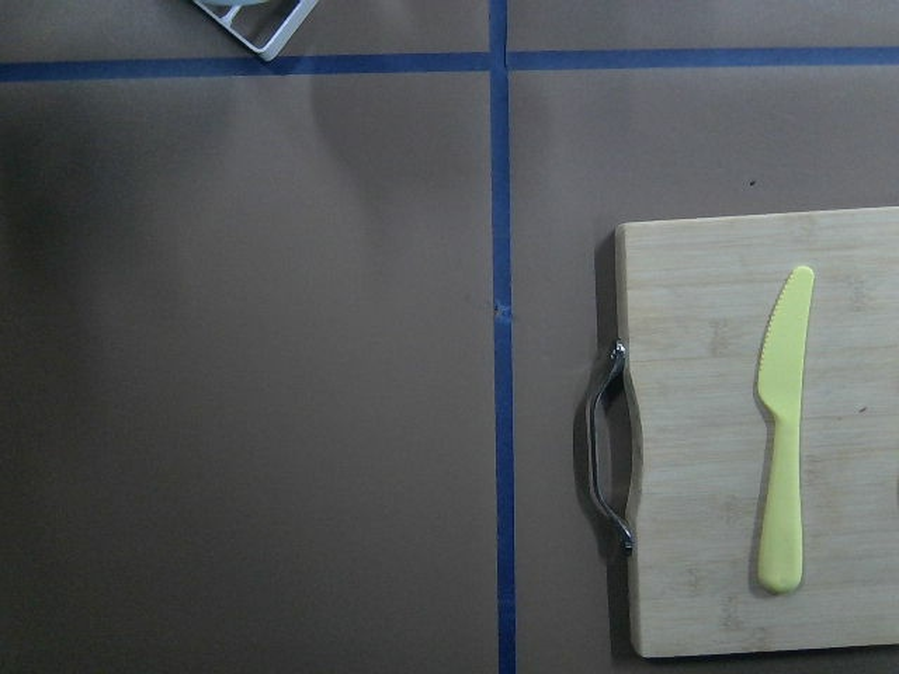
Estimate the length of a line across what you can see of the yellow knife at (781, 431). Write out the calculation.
Physical span ≈ 16.4 cm
Edge pixels: (775, 593), (787, 280)
Apparent span = √((787 - 775)² + (593 - 280)²) = 313 px
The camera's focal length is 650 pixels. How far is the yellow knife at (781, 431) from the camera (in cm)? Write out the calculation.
Distance from the camera = focal length × physical span / apparent span = 650 × 16.4 / 313 = 34.1 cm
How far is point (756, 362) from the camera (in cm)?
33.7
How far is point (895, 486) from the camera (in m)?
0.343
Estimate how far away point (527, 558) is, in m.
0.357
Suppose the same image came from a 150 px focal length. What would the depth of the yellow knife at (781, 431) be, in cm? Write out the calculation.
Distance from the camera = focal length × physical span / apparent span = 150 × 16.4 / 313 = 7.9 cm
